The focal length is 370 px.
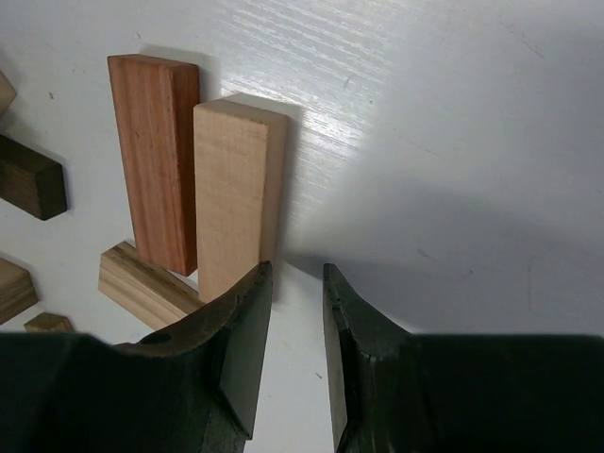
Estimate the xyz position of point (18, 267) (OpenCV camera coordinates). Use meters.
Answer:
(-0.202, 0.030, 0.255)

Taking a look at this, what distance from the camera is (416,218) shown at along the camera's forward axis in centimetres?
12.7

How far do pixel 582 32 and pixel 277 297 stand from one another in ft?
0.459

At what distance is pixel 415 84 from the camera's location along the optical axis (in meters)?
0.109

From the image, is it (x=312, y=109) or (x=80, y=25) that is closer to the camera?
(x=312, y=109)

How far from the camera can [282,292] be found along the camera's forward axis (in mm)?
168

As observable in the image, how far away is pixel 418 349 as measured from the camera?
0.033 metres

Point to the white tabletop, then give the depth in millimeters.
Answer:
(426, 112), 111 millimeters

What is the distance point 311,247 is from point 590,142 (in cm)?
9.6

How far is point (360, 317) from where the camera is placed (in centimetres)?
8.9

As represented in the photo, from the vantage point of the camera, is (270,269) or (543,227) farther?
(270,269)

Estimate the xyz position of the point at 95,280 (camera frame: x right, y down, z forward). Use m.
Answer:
(-0.131, 0.034, 0.225)

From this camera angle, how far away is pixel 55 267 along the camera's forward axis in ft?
0.780

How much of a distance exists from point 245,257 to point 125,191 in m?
0.078

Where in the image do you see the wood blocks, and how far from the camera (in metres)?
[236, 189], 0.133 metres

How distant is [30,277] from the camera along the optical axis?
25.6 cm

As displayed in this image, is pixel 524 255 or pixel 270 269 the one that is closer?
pixel 524 255

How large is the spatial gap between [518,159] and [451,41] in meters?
0.039

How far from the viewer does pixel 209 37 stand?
5.01 inches
